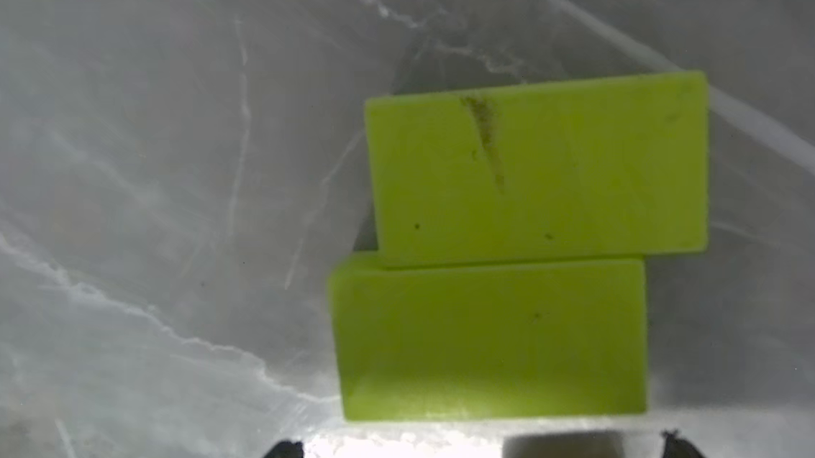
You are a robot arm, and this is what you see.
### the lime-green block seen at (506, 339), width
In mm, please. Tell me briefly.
The lime-green block seen at (506, 339) measures 28mm across.

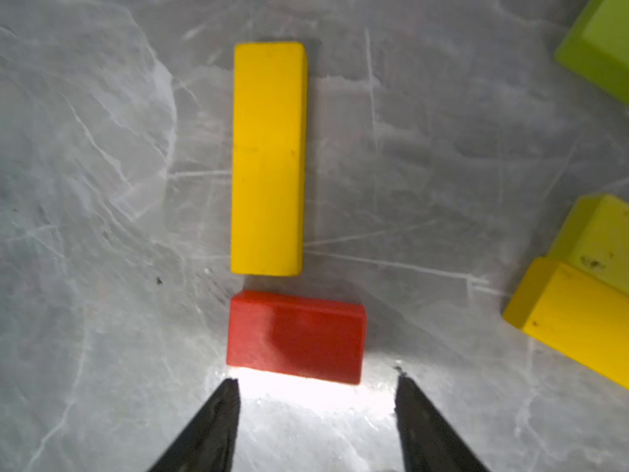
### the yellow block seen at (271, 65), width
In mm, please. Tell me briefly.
The yellow block seen at (271, 65) measures 30mm across.

